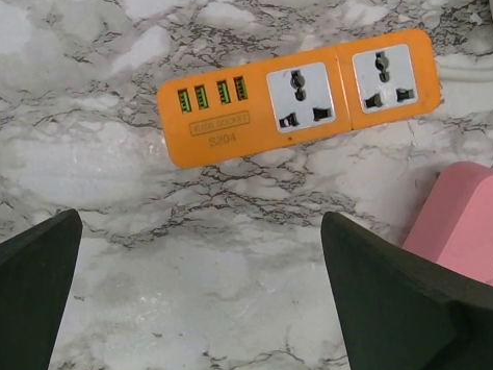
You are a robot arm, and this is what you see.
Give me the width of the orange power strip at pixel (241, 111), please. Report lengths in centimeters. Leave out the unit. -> 4.8
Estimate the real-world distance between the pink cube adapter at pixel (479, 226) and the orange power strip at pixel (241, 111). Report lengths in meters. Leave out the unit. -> 0.145
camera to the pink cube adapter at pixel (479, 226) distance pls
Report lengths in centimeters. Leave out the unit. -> 22.1
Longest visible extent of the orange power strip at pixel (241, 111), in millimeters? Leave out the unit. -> 158
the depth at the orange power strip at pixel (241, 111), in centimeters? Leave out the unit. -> 22.4
